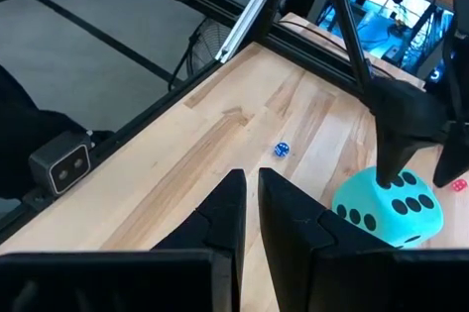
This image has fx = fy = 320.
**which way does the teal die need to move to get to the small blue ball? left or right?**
left

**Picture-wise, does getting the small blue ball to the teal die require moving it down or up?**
down

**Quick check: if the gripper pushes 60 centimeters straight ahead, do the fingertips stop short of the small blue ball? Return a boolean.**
false

